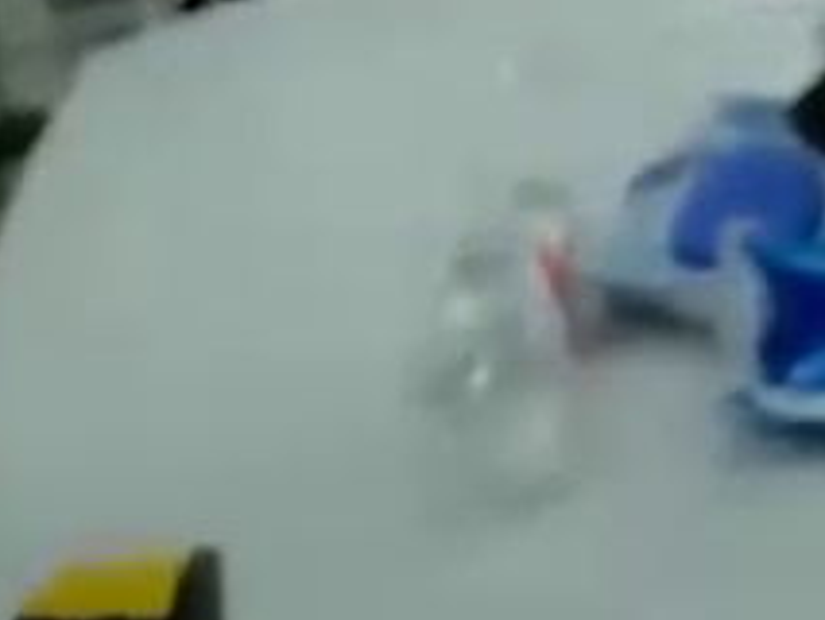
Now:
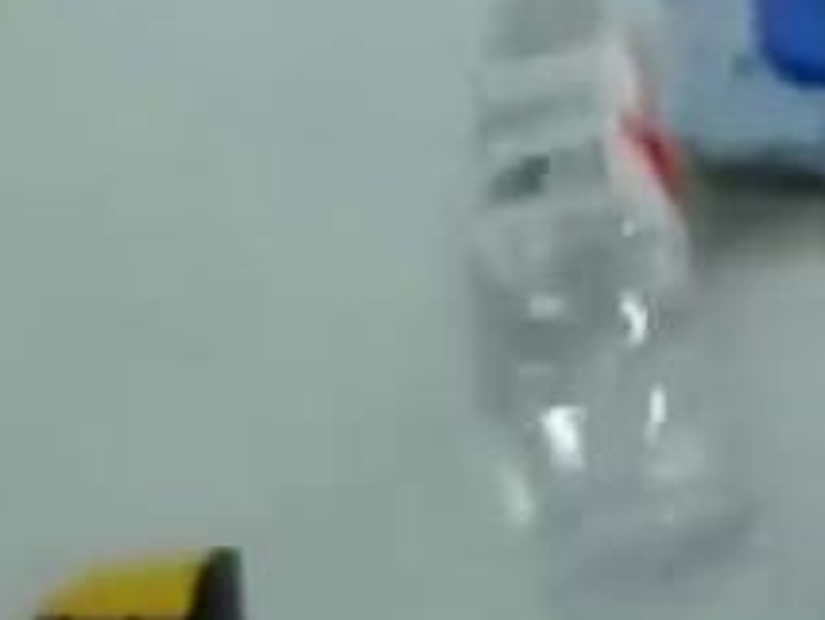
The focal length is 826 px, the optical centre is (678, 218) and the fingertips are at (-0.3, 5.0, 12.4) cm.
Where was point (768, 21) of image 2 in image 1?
[678, 226]
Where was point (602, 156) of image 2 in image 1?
[513, 275]
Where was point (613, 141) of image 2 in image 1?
[528, 268]
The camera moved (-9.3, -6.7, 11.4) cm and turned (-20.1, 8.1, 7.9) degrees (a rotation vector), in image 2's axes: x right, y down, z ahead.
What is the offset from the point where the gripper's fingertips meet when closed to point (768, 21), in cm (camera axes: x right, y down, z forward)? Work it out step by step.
In image 1: (678, 226)
Lens distortion: small
Without the rotation = (678, 226) rotated by (20.1, -8.1, -7.9) degrees = (536, -68)
Shift in x = 536 - 768 = -232 px
Pixels from centre = 536 - 678 = -142 px
Depth = (focal length * move right - pixels from centre * move ahead) / shift = (826 * (-9.3) - (-142) * 11.4) / (-232) = (-7681.8 - (-1618.8)) / (-232) = -6063 / (-232) = 26.1 cm
Right of the camera: about 2.9 cm
Down from the camera: about -6.4 cm
Offset = (right, down, depth) - fingertips = (2.9, -6.4, 26.1) - (-0.3, 5.0, 12.4) = (3.2, -11.4, 13.7) cm
Between the fingers? no
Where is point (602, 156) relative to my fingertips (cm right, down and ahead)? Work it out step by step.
In image 1: (513, 275)
Lens distortion: small
Without the rotation = (513, 275) rotated by (20.1, -8.1, -7.9) degrees = (368, 9)
Shift in x = 368 - 602 = -234 px
Pixels from centre = 368 - 678 = -310 px
Depth = (focal length * move right - pixels from centre * move ahead) / shift = (826 * (-9.3) - (-310) * 11.4) / (-234) = (-7681.8 - (-3534)) / (-234) = -4147.8 / (-234) = 17.7 cm
Right of the camera = (x - centre x) * depth / focal length = (602 - 678) * 17.7 / 826 = -1.6 cm
Down from the camera = (y - centre y) * depth / focal length = (156 - 218) * 17.7 / 826 = -1.3 cm
Offset = (right, down, depth) - fingertips = (-1.6, -1.3, 17.7) - (-0.3, 5.0, 12.4) = (-1.3, -6.3, 5.3) cm
Between the fingers? no
